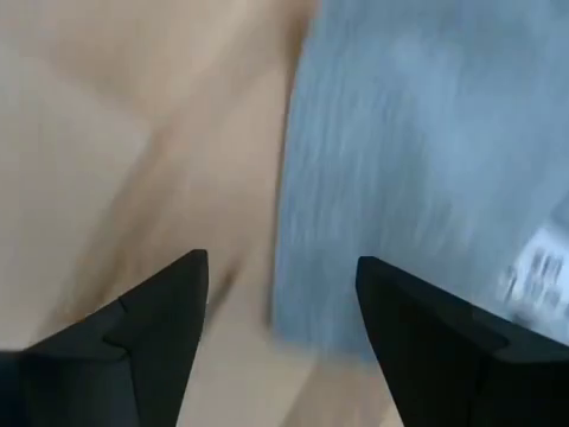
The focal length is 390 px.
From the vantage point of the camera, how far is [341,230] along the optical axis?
13.5cm

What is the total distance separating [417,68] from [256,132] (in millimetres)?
62

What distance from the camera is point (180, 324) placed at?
78mm

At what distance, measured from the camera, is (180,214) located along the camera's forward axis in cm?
11.0

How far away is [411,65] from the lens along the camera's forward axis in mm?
135

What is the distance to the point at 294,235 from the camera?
0.418 feet

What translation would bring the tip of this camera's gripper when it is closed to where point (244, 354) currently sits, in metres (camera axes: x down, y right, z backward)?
(0.028, -0.013, -0.017)

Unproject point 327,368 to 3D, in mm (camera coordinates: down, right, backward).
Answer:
(56, 15, -142)

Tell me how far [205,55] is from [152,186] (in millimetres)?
40

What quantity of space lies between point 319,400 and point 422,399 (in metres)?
0.074

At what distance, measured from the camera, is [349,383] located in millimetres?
148

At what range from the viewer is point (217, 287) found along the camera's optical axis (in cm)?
11.9

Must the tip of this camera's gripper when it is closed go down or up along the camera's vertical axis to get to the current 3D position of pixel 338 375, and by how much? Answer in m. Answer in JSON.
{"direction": "down", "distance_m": 0.041}

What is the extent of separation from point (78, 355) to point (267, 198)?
0.077m

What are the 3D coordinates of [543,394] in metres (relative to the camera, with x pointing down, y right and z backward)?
(0.023, 0.032, -0.051)

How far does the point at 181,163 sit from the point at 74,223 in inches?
1.32

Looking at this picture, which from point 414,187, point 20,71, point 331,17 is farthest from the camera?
point 414,187

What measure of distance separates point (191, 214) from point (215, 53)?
0.046 m

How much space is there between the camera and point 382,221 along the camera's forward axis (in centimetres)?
14.1

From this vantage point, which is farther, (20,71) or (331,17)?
(331,17)

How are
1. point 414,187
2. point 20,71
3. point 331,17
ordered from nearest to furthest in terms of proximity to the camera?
point 20,71 → point 331,17 → point 414,187

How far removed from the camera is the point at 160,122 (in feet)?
0.340

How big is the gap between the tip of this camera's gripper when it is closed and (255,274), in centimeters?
1.6

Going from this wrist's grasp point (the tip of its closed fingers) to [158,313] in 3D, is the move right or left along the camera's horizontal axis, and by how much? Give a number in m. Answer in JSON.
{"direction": "left", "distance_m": 0.022}

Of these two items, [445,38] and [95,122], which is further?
[445,38]

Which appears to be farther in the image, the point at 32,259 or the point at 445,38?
the point at 445,38

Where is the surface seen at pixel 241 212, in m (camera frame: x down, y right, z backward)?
(0.000, -0.014, -0.118)
